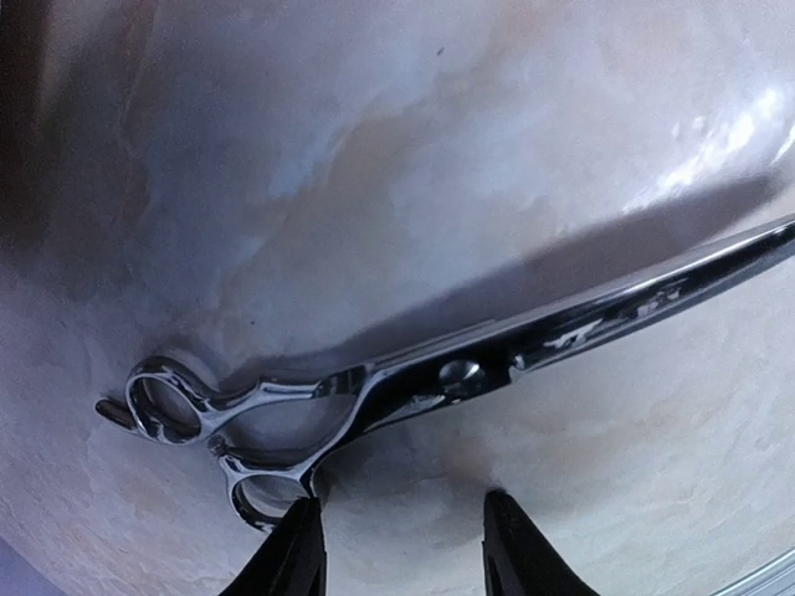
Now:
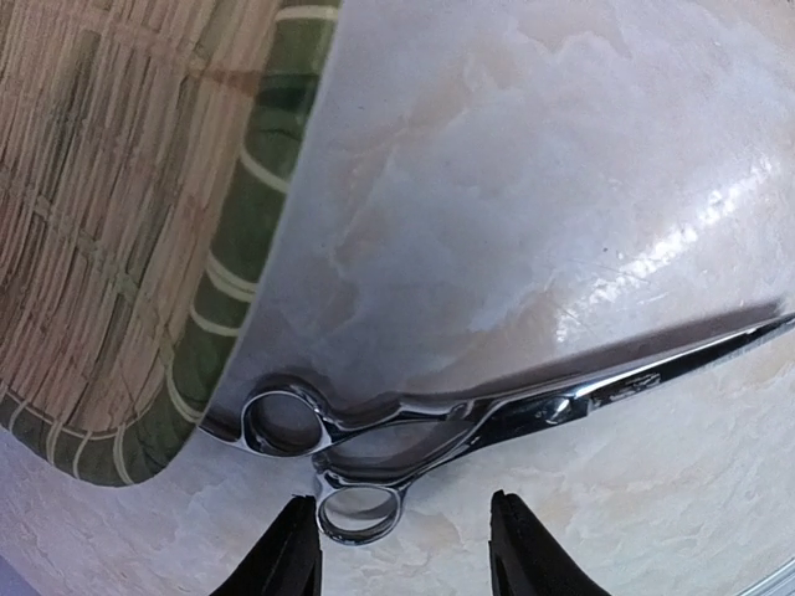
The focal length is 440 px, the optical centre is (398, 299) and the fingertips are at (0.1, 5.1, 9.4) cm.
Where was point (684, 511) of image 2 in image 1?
[666, 466]
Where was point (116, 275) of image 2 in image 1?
out of view
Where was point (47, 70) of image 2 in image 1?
out of view
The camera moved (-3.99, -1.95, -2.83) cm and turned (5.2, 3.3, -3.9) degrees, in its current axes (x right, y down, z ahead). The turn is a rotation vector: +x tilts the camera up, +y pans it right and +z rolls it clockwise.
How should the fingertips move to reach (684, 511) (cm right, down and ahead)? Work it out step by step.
In image 1: (666, 466)
Lens distortion: too large to triangulate
Depth by eye ≈ 11.1 cm
Right of the camera ≈ 9.4 cm
Down from the camera ≈ 7.0 cm
Offset = (right, down, depth) − fingertips = (9.4, 7.0, 11.1) − (0.1, 5.1, 9.4) = (9.3, 1.9, 1.7) cm
Is that point where the fingertips would close? no
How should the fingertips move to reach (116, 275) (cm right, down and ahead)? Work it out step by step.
In image 1: out of view, so can't triangulate
Depth by eye ≈ 9.1 cm
Right of the camera ≈ -6.8 cm
Down from the camera ≈ -0.6 cm
Offset = (right, down, depth) − fingertips = (-6.8, -0.6, 9.1) − (0.1, 5.1, 9.4) = (-6.9, -5.7, -0.3) cm
Is that point where the fingertips would close? no
